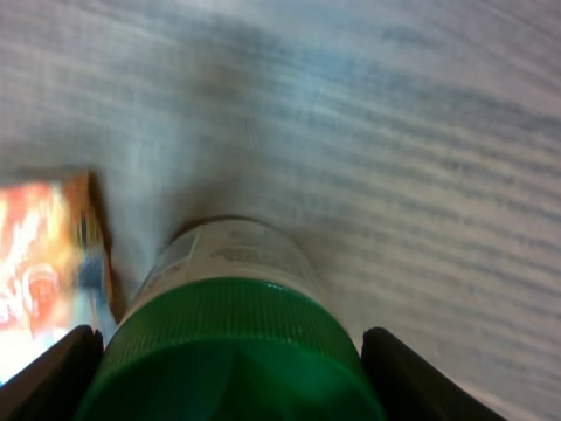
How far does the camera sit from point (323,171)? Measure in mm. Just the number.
147
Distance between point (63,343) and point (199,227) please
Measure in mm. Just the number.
73
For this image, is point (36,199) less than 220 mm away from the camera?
Yes
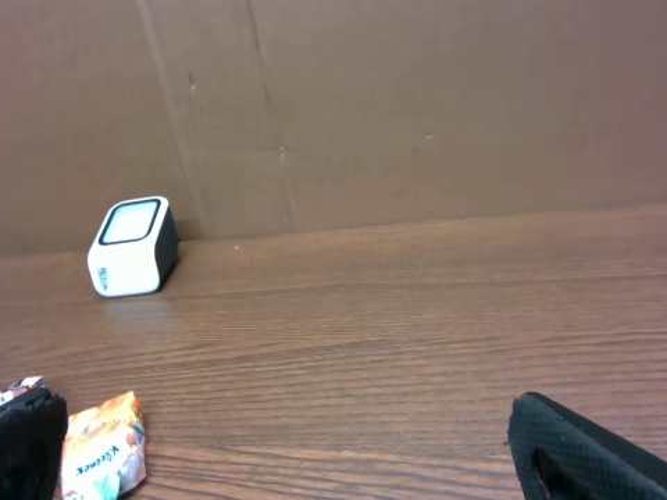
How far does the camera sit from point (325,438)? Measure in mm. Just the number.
316
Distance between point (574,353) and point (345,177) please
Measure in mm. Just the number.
351
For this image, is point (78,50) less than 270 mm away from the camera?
No
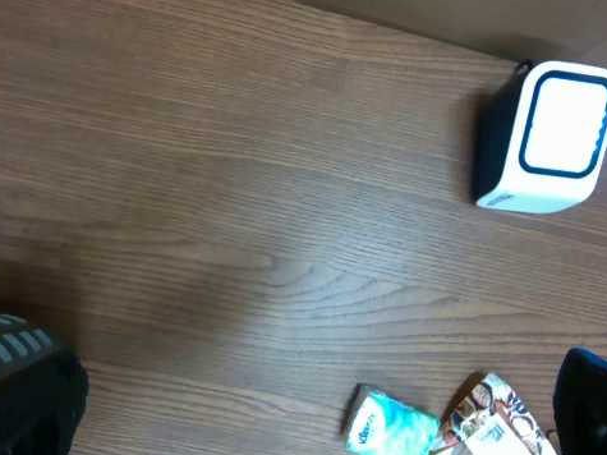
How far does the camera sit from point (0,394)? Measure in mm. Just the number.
71
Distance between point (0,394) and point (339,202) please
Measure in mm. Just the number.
347
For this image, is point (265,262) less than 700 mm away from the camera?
Yes
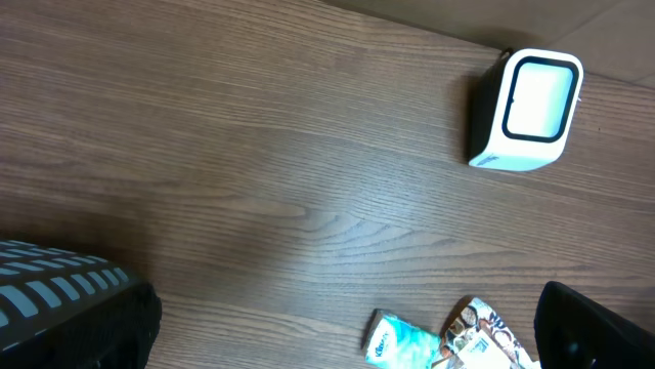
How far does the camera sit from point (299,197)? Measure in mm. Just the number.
390
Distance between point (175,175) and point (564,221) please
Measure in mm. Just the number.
484
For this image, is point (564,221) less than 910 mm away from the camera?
Yes
